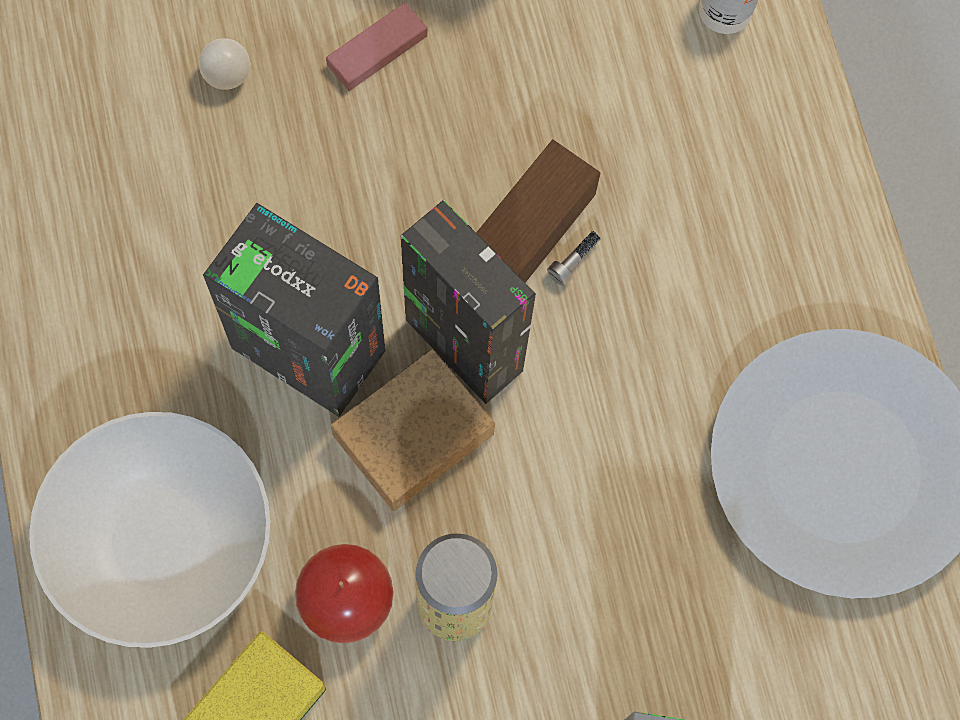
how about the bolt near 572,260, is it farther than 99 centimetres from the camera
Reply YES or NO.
YES.

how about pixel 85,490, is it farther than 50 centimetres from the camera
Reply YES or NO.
YES.

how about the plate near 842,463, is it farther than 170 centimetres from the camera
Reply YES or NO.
NO.

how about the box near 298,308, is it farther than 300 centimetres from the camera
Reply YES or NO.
NO.

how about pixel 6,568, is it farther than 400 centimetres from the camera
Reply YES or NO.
NO.

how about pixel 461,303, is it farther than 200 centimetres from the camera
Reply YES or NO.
NO.

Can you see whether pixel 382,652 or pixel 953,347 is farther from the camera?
Pixel 953,347.

